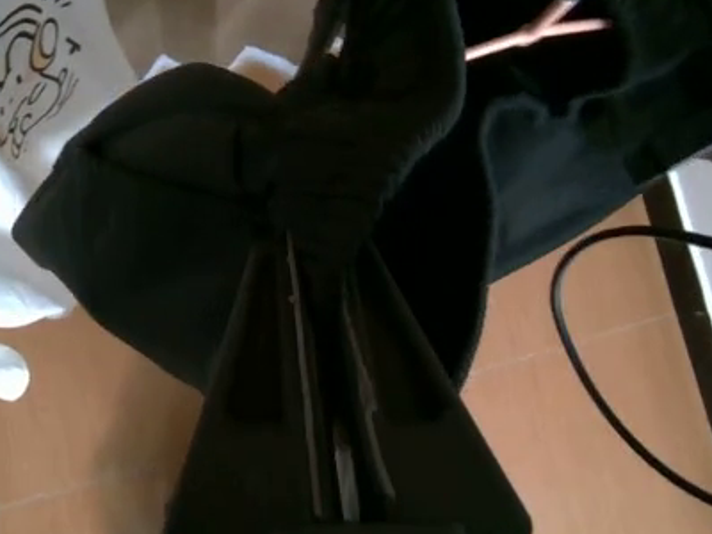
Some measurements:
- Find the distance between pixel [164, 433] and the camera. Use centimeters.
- 122.3 centimeters
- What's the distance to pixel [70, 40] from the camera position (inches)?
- 21.7 inches
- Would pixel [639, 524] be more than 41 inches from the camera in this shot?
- yes
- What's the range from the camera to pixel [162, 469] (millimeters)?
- 1206 millimeters
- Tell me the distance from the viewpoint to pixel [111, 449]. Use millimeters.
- 1188 millimeters
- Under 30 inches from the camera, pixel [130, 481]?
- no
